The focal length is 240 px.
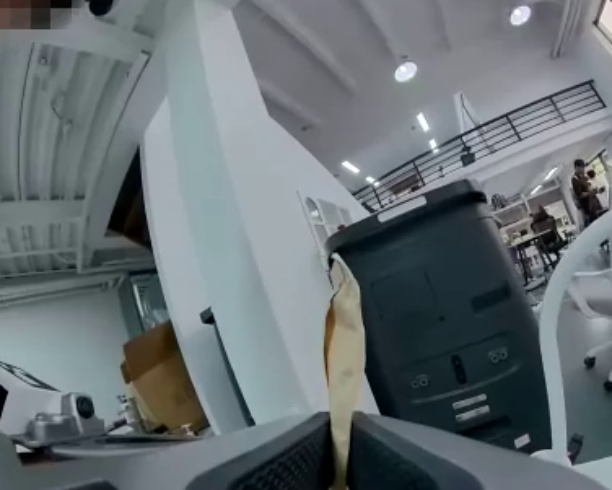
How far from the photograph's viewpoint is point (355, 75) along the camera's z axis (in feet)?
15.377

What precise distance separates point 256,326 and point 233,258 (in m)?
0.153

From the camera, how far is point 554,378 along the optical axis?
12.2 cm

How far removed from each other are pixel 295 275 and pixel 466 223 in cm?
46.4

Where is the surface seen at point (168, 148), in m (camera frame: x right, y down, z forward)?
(-0.938, -0.675, 1.616)

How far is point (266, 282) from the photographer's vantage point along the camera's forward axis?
0.485 metres

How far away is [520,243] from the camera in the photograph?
3151 millimetres

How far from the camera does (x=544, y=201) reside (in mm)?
4014

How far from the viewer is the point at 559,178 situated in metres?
3.838

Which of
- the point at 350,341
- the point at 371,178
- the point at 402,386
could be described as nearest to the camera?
the point at 350,341

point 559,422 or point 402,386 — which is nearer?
point 559,422

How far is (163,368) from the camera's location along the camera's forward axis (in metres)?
1.223

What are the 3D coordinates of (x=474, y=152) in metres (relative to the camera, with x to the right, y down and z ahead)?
(3.511, -2.164, 4.574)

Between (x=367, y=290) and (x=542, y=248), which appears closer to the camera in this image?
(x=367, y=290)

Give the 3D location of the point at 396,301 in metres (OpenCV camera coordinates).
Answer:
(0.239, 0.147, 0.610)

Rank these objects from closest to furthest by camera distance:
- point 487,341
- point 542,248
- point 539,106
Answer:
point 487,341
point 542,248
point 539,106

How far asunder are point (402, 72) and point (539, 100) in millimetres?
2852

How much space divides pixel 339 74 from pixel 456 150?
3099mm

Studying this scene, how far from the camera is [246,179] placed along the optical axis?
58.4 centimetres

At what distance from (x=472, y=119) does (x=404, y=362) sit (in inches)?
244.84

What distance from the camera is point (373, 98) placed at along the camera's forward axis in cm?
511.1

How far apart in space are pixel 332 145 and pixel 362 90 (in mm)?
1506

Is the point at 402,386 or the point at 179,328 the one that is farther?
the point at 179,328
